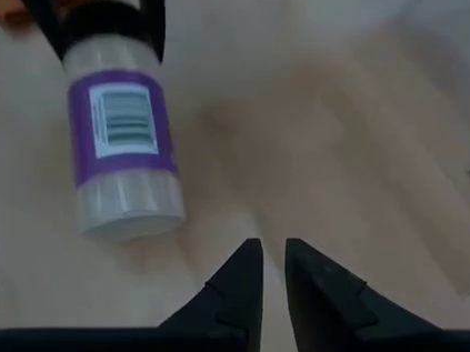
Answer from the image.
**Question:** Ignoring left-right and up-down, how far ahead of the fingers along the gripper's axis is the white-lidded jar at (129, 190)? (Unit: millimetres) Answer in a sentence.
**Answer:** Along where the gripper points, the separation between its tips and the white-lidded jar is 49 mm.

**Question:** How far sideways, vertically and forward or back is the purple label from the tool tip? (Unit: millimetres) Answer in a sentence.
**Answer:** To touch the purple label, the robot must shift its gripper 63 mm left, 20 mm up and 60 mm forward.

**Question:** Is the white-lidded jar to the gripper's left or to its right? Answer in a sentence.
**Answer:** Horizontally, the white-lidded jar is offset from the gripper to the left.

